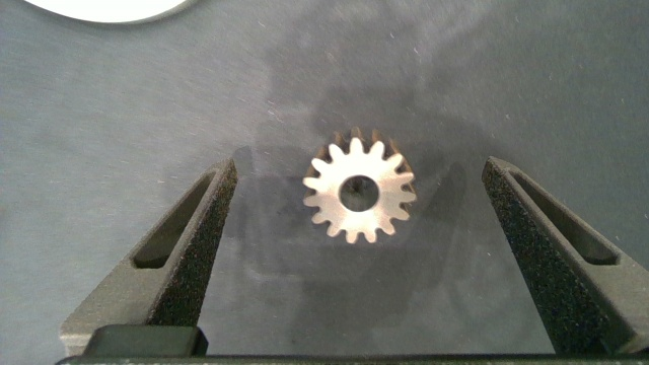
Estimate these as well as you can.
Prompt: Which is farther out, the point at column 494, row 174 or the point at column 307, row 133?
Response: the point at column 307, row 133

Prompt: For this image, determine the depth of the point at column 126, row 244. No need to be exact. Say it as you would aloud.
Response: seventeen centimetres

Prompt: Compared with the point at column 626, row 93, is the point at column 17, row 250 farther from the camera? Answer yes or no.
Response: yes

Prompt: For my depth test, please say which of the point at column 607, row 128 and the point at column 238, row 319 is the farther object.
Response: the point at column 238, row 319

